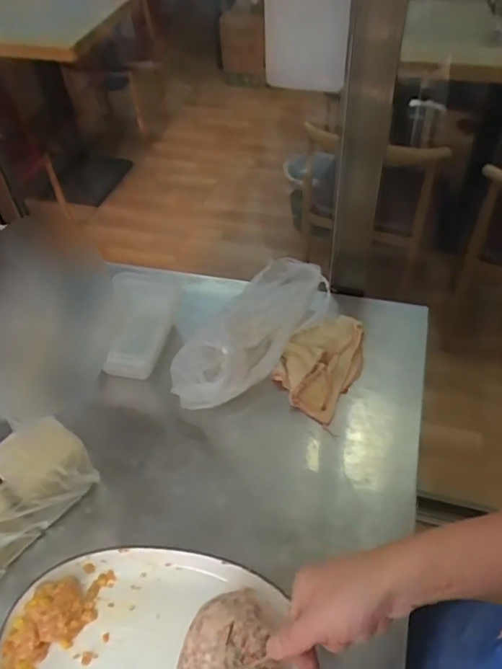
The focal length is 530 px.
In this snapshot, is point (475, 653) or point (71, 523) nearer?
point (475, 653)

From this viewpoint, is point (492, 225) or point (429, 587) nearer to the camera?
point (429, 587)

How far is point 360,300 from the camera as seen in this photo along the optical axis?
899 mm

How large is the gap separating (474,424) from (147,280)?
49.09 inches

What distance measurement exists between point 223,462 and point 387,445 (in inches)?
8.75

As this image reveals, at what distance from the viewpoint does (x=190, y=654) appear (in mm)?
503

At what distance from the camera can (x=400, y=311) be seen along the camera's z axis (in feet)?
2.965

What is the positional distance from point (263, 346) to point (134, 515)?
292 millimetres

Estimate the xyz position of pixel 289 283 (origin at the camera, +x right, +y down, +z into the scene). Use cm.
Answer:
(6.2, -8.2, 85.6)

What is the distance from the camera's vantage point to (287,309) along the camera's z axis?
2.682 ft

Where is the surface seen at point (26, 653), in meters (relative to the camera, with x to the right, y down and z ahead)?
(-0.226, 0.321, 0.535)

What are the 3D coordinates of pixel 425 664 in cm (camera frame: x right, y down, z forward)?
(18.4, 34.9, 56.3)

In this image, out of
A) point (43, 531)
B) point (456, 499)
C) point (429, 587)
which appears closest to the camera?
point (429, 587)

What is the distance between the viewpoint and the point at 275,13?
61.3 centimetres

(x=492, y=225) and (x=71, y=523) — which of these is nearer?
(x=71, y=523)

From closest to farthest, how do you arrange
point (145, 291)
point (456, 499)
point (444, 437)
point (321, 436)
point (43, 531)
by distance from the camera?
1. point (43, 531)
2. point (321, 436)
3. point (145, 291)
4. point (456, 499)
5. point (444, 437)

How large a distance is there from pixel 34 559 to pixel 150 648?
191 millimetres

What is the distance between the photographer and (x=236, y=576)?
578 millimetres

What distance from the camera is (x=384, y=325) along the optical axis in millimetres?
881

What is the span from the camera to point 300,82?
2.334 ft

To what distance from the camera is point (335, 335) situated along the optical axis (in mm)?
822

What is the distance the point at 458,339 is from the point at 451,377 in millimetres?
351

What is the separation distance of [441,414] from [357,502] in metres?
1.144
